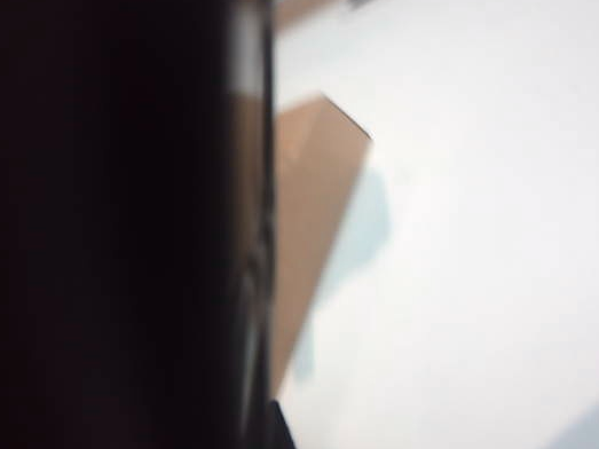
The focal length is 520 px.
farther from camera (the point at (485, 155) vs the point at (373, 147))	The point at (373, 147).
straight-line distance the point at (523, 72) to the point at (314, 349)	0.247 meters.
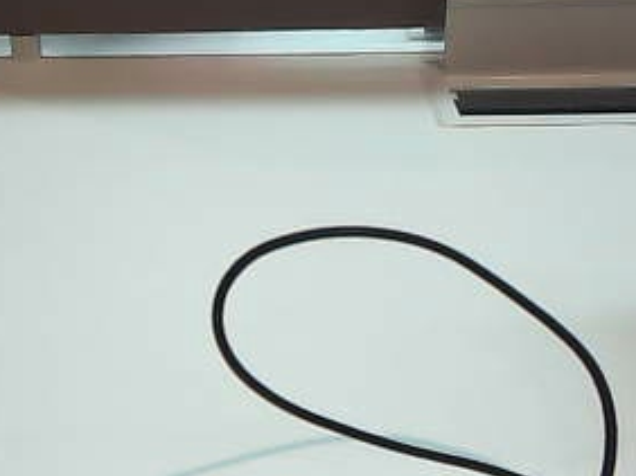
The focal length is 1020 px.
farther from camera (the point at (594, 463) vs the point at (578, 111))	The point at (578, 111).
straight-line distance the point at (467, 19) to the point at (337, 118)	0.142 meters.
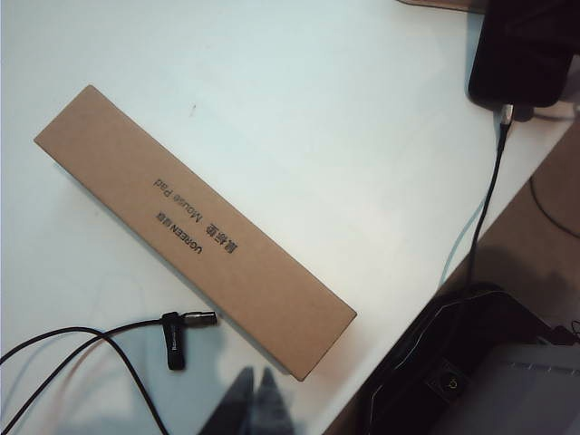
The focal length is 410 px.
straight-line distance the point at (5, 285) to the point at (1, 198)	0.085 meters.
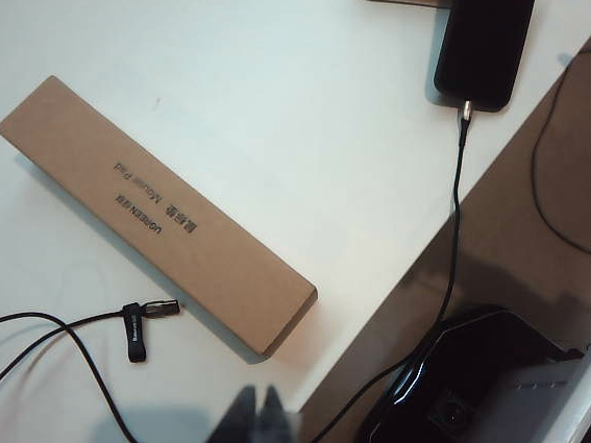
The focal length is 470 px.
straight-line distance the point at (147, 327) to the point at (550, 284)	1.095 meters.
